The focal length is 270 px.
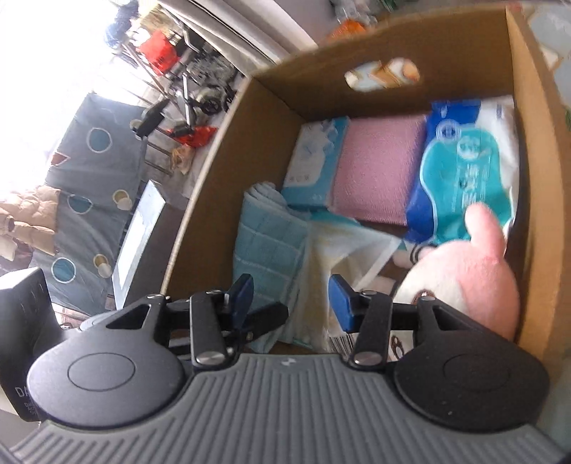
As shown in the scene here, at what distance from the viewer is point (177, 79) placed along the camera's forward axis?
5.304 ft

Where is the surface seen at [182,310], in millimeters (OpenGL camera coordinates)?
(-38, -31, -84)

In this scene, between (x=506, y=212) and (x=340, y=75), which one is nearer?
(x=506, y=212)

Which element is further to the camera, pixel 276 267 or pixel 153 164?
pixel 153 164

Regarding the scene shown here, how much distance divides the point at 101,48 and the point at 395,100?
8.006 ft

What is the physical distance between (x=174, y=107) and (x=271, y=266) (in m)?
1.976

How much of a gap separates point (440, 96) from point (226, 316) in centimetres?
27.2

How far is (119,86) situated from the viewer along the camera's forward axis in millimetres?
1755

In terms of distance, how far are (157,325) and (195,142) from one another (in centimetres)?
205.5

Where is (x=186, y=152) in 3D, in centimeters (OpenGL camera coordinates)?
(-81.7, 53.8, -195.0)

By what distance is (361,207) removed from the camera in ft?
0.793

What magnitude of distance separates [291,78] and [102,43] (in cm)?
215.3

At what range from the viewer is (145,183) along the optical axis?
201.4cm

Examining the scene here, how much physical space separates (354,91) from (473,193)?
0.175 metres

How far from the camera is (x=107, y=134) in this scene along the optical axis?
1718 millimetres

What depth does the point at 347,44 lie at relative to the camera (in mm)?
217

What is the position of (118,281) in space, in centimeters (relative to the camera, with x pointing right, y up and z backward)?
(-82.4, -29.2, -106.9)

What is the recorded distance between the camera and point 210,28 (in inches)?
44.12

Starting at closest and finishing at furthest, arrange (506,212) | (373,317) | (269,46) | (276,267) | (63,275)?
(373,317) < (506,212) < (276,267) < (269,46) < (63,275)

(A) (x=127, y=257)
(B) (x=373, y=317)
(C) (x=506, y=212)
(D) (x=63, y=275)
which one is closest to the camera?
(B) (x=373, y=317)

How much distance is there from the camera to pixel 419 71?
0.209 metres

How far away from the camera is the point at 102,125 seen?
167.6 cm

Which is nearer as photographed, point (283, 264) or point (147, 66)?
point (283, 264)
